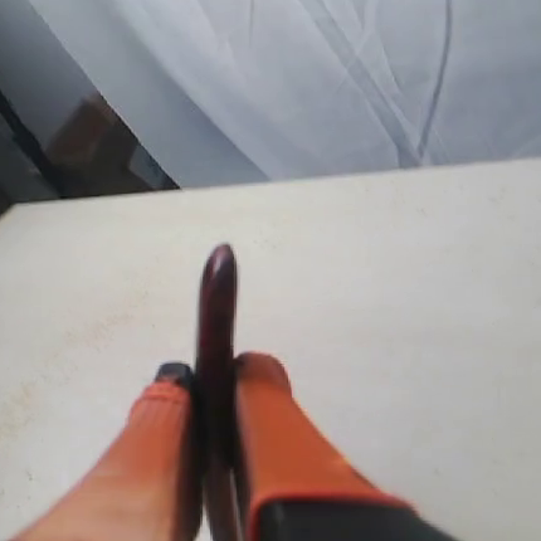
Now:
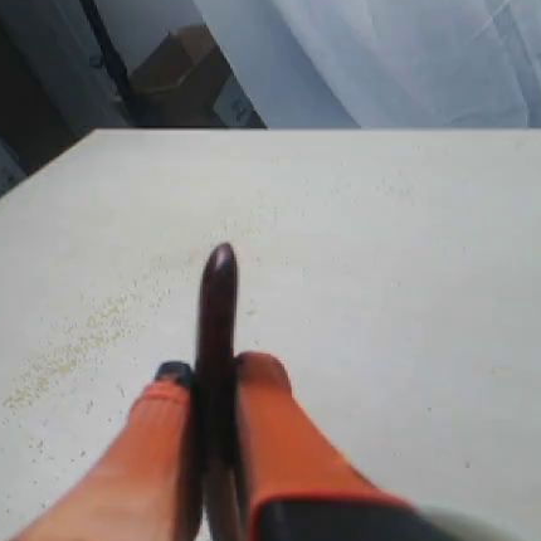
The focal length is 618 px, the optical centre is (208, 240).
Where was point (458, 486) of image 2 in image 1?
hidden
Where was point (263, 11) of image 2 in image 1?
[155, 79]
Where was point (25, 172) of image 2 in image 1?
out of view
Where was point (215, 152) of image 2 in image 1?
[122, 220]
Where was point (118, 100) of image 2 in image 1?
[36, 172]
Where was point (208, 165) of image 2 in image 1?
[115, 233]
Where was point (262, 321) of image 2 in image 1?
hidden
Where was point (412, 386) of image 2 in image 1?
hidden
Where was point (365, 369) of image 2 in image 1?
hidden
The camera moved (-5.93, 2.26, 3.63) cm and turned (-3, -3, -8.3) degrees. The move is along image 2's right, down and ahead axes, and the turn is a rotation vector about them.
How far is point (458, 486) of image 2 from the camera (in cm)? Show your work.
Same point in image 1: hidden, so can't triangulate
Depth ≈ 26.3 cm
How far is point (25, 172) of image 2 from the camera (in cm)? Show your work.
Same point in image 1: out of view, so can't triangulate
Depth ≈ 158.1 cm
